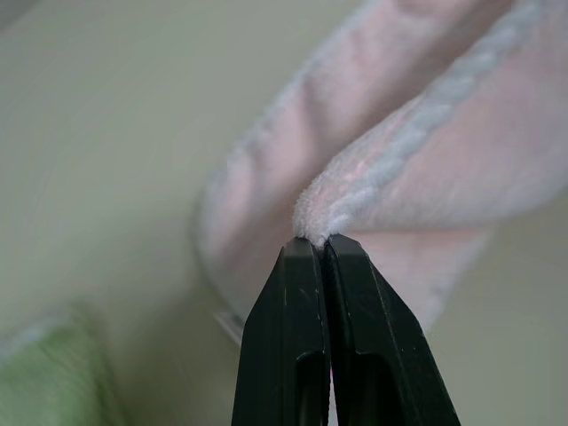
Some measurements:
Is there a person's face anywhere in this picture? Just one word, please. No
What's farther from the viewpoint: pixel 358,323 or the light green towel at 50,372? The light green towel at 50,372 is the more distant one.
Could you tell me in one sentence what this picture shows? A black two-fingered gripper is pinching the edge of a pale pink cloth above a plain light surface, with a blurry green cloth at the lower left.
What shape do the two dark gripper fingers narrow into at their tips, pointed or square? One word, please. Pointed
